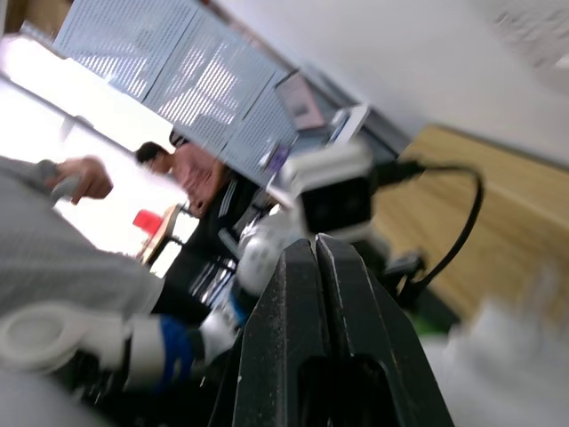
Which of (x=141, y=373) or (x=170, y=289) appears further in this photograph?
(x=170, y=289)

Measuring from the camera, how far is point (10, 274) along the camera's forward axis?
0.546m

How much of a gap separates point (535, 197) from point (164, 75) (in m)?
1.448

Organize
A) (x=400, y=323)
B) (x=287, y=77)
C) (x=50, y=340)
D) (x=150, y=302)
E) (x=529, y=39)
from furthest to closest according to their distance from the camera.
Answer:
1. (x=287, y=77)
2. (x=150, y=302)
3. (x=50, y=340)
4. (x=529, y=39)
5. (x=400, y=323)

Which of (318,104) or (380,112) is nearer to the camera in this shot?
(380,112)

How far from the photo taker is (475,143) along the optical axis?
0.517 meters

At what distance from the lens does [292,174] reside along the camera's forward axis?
7.18 inches

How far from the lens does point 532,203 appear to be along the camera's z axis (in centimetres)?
39.1

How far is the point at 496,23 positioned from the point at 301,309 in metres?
0.229

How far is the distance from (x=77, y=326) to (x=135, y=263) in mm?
542

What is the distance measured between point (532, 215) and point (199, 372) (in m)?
0.388

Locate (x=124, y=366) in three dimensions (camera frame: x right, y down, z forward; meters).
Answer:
(-0.135, 0.128, 0.287)

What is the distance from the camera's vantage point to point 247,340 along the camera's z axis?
0.209 feet

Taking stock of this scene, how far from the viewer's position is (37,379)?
0.244 meters

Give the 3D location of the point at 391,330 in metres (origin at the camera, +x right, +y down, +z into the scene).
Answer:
(0.019, 0.021, 0.064)

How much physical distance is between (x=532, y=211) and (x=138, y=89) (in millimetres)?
1522

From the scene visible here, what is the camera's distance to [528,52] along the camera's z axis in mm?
208

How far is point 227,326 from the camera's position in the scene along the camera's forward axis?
1.084 feet

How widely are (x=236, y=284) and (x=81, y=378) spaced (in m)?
0.143

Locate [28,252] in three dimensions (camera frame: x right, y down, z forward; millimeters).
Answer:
(-449, 67, 597)

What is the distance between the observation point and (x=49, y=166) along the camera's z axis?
858 millimetres

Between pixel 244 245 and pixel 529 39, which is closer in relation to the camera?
pixel 529 39

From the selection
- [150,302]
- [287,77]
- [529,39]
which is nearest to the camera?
[529,39]
